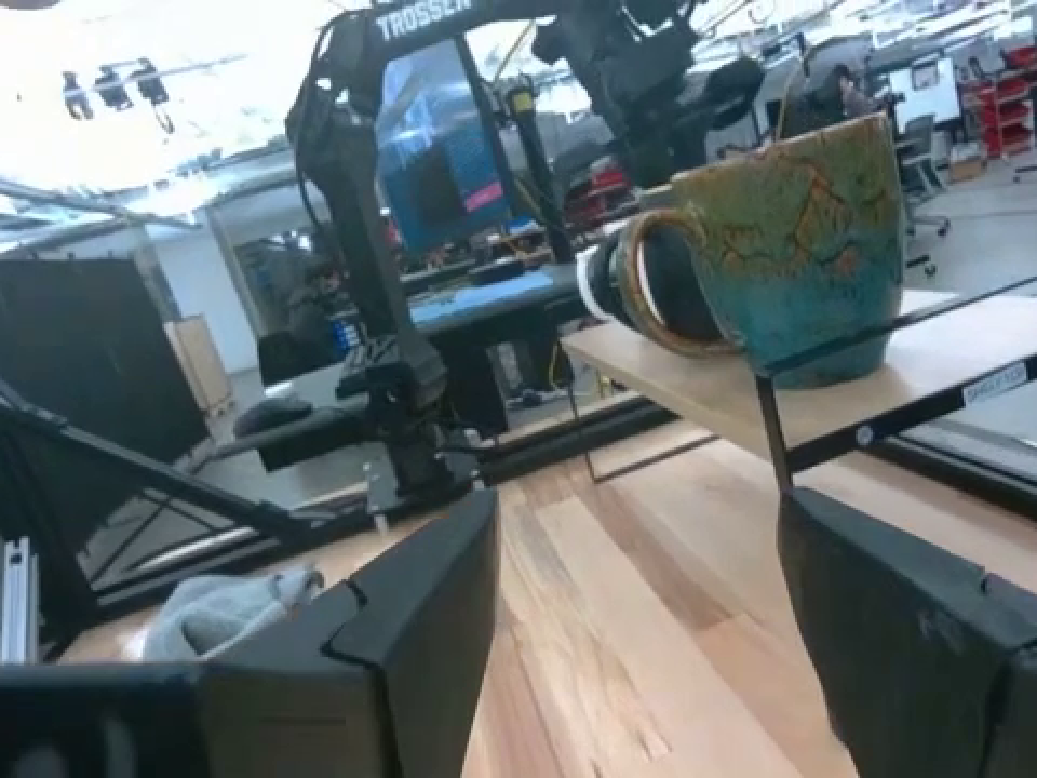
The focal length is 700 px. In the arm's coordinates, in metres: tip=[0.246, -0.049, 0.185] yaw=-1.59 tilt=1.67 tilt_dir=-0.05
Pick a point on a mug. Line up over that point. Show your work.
Mug: pixel (783, 215)
Spot straight below the gripper: below the image
Offset right in the image ≈ 0.087 m
Offset up in the image ≈ 0.207 m
Image right, in the arm's axes = (cos(yaw), sin(yaw)) = (cos(-1.59), sin(-1.59)) = (-0.019, -1.000)
Image up, in the arm's axes = (-sin(yaw), cos(yaw)) = (1.000, -0.019)
Move = offset right × image right + offset up × image up = 0.087 × (-0.019, -1.000) + 0.207 × (1.000, -0.019) = (0.205, -0.091) m
Goal = tip + move = (0.246, -0.049) + (0.205, -0.091) = (0.451, -0.140) m
Distance to move = √(0.205² + (-0.091)²) = 0.224 m
Lined up to begin with (within 0.02 m)? 0.224 ≥ 0.02, so no
